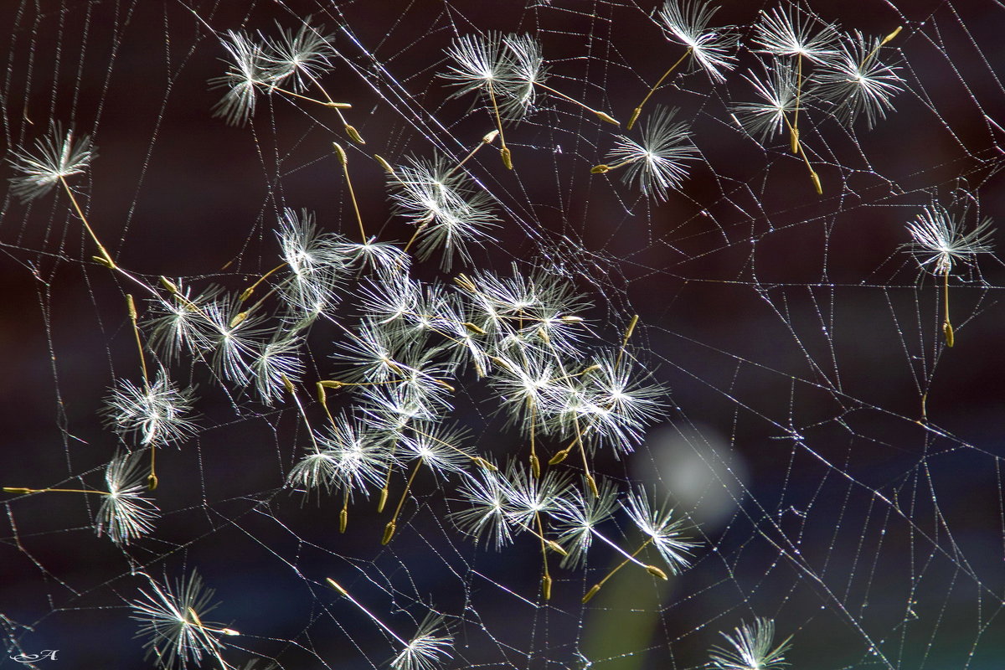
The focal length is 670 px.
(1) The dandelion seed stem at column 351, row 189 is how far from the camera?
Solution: 72 mm
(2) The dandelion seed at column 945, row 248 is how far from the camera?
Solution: 74 mm
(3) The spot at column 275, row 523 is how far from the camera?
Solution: 79 mm
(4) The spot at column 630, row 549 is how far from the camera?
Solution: 81 mm
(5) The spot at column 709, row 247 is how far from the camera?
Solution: 79 mm
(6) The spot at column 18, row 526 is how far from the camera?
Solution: 78 mm
